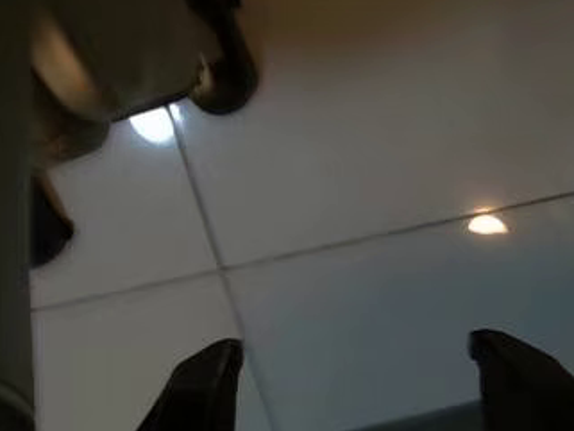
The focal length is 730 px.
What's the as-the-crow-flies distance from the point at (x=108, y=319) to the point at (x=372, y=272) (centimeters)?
24.9cm
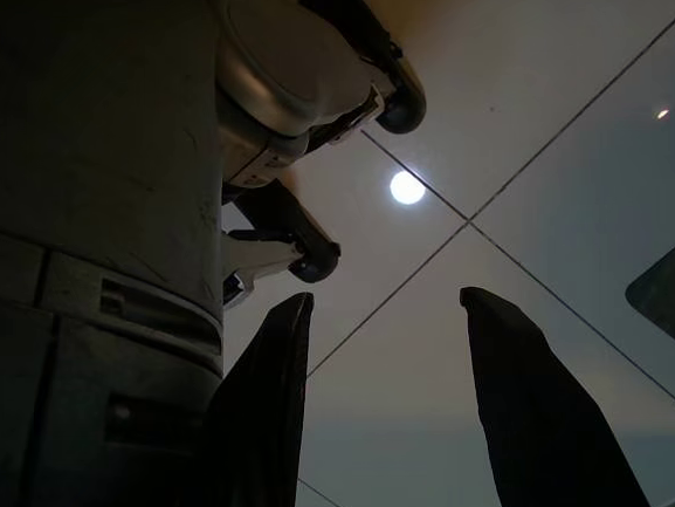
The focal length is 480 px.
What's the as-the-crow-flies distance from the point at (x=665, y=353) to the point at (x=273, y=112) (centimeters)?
63.0cm
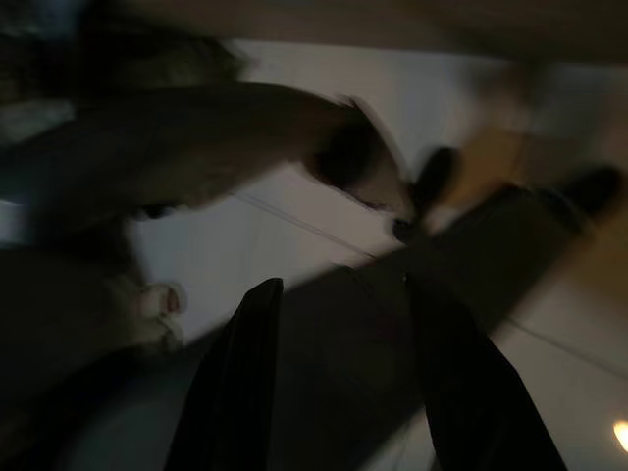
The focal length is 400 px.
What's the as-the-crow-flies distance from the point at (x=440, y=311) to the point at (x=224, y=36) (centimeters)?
82.8cm
